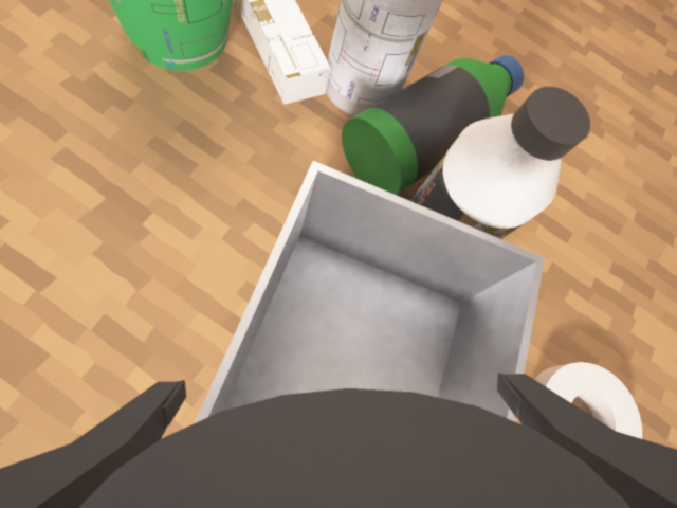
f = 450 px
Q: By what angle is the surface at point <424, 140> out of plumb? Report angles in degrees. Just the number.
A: 56
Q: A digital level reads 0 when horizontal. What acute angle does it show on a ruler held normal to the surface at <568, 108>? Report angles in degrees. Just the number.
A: 90
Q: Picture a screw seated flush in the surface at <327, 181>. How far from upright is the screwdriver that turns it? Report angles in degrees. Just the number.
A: 90
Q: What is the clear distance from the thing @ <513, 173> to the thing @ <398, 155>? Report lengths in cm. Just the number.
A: 0.6
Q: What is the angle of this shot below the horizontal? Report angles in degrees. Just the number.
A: 67
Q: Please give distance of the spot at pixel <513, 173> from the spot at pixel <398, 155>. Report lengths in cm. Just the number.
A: 8.3
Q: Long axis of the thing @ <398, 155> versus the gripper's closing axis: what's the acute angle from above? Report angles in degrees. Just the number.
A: 37
